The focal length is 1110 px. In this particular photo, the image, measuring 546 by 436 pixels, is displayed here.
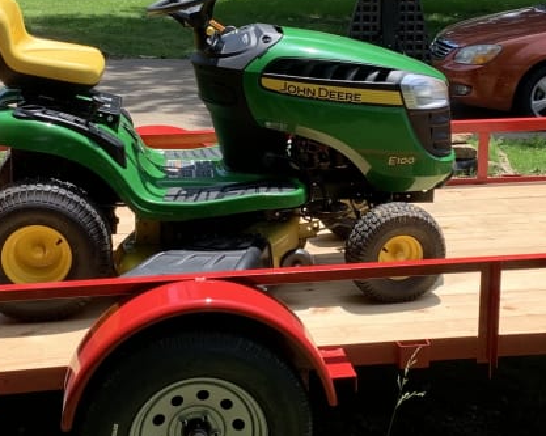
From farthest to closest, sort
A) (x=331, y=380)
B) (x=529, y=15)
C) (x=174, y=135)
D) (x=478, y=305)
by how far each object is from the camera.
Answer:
(x=529, y=15) → (x=174, y=135) → (x=478, y=305) → (x=331, y=380)

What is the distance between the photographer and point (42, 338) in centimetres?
395

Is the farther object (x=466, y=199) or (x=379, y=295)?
(x=466, y=199)

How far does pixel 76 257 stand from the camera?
4246 mm

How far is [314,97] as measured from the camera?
172 inches

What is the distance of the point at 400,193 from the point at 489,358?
1.02 m

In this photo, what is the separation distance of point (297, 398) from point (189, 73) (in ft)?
33.7

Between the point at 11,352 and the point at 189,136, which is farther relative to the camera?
the point at 189,136

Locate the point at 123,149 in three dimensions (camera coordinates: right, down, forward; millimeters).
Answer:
(-596, -272, 4416)

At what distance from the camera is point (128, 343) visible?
11.2 ft

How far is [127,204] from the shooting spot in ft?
14.4

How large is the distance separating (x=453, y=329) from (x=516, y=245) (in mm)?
1096

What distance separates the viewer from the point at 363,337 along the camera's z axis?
3916 mm

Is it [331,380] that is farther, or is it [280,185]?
[280,185]

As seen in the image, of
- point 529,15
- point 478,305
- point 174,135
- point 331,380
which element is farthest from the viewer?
point 529,15

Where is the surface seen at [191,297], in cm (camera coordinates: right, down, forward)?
(-25, 24, 339)

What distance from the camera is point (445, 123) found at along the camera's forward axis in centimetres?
458

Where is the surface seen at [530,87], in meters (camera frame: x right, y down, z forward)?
(2.32, -1.18, 10.00)

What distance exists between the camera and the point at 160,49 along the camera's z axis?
50.7 ft

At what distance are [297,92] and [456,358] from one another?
3.99 feet

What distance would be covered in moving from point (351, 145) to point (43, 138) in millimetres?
1221

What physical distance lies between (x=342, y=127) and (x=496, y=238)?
3.51 feet

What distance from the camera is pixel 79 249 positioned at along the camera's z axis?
13.9 feet
